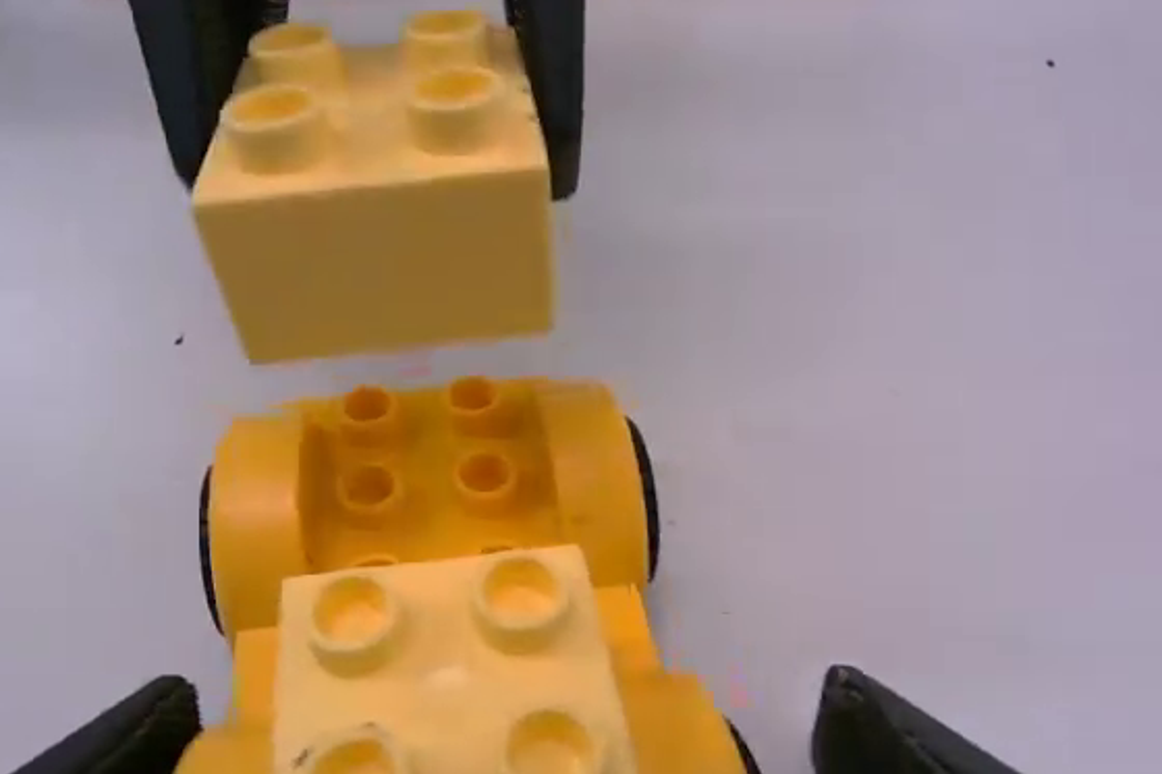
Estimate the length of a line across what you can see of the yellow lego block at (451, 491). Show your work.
Real span ~ 5.4 cm
Edge pixels: (208, 522), (638, 468)
Span in the image = sqrt((638 - 208)**2 + (522 - 468)**2) = 433 px
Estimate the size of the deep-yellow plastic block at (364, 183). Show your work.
Real span ~ 3.0 cm
Edge pixels: (193, 201), (546, 164)
Span in the image = sqrt((546 - 193)**2 + (201 - 164)**2) = 355 px
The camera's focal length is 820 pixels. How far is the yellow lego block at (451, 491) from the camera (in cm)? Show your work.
Distance = focal length * real span / span in the image = 820 * 5.4 / 433 = 10.2 cm
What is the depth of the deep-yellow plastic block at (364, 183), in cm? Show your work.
Distance = focal length * real span / span in the image = 820 * 3.0 / 355 = 6.9 cm
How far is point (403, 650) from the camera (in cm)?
7.2
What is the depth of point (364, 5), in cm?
32.3
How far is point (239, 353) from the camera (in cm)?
16.9
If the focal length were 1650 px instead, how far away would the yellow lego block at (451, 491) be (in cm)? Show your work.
Distance = focal length * real span / span in the image = 1650 * 5.4 / 433 = 20.6 cm
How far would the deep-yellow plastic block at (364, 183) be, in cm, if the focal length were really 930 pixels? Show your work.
Distance = focal length * real span / span in the image = 930 * 3.0 / 355 = 7.9 cm
